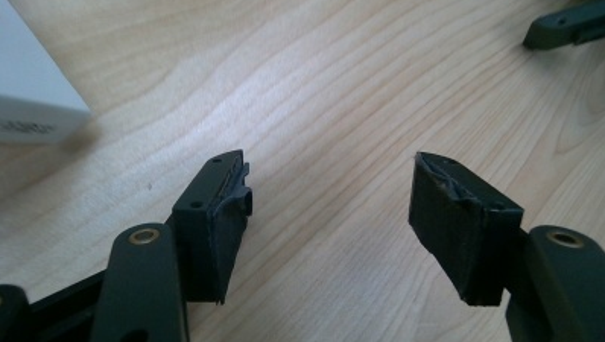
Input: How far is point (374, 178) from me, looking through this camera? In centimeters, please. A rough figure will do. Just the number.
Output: 13
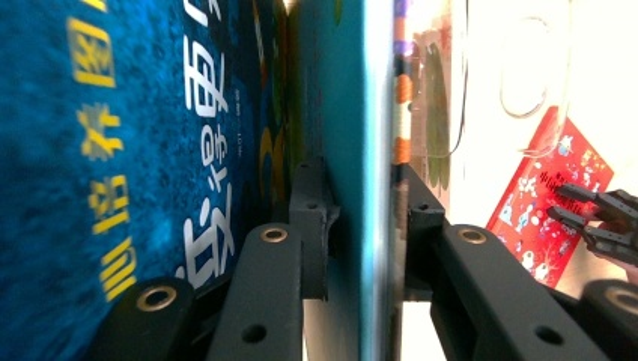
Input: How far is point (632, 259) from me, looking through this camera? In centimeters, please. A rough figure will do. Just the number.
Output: 40
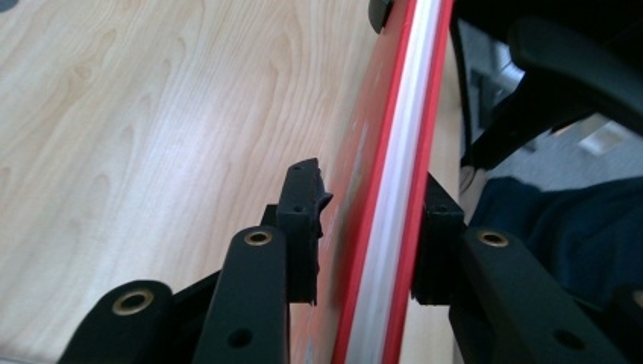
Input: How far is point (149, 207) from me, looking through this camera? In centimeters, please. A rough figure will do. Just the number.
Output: 28
